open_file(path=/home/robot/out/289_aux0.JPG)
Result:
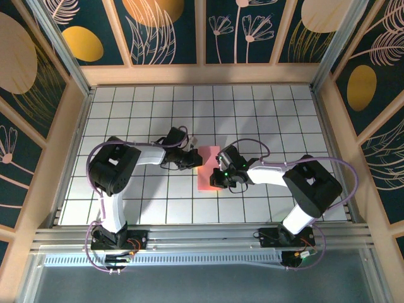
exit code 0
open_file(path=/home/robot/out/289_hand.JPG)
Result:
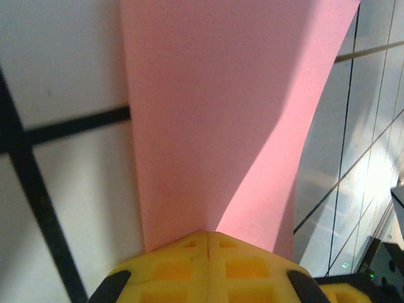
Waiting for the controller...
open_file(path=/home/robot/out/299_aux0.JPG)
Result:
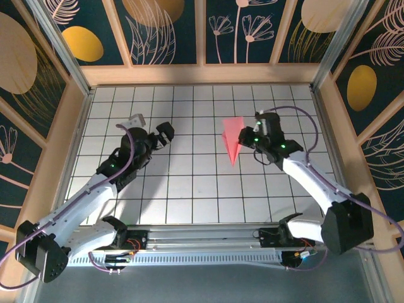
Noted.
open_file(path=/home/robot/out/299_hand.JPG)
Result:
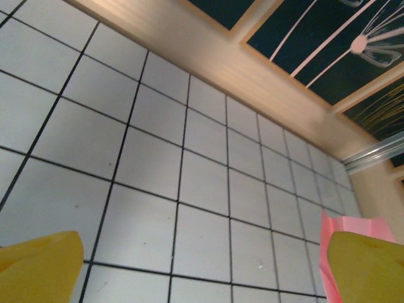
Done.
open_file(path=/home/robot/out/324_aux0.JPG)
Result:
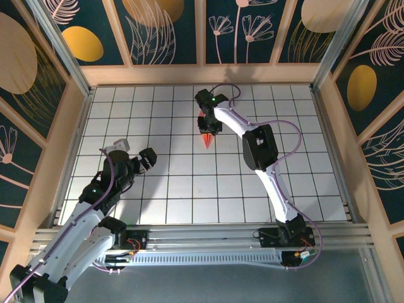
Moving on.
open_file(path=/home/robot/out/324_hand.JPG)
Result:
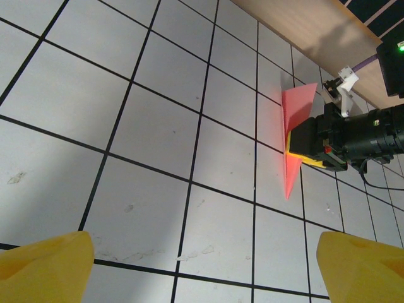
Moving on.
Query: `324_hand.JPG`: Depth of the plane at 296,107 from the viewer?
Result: 43.3 centimeters
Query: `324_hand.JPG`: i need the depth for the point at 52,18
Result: 27.7 centimeters
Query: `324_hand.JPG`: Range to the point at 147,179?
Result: 26.7 centimeters
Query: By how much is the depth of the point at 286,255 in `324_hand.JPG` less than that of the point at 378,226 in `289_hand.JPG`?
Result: 12.6 centimeters
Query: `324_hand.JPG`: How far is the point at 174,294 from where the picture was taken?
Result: 23.9 centimeters
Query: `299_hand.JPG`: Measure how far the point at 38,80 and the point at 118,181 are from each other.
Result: 17.3 centimeters
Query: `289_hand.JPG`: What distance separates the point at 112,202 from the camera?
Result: 6.5 centimeters
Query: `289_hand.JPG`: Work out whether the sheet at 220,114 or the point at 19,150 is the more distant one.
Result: The sheet at 220,114
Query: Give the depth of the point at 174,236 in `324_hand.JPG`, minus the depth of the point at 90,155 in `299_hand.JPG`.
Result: -6.6 centimeters
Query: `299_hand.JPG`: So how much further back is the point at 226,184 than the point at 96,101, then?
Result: 7.9 centimeters
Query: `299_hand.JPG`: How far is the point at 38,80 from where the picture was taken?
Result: 33.2 centimeters
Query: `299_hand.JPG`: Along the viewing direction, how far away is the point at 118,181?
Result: 33.3 centimeters
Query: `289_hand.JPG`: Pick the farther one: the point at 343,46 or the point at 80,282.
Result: The point at 343,46
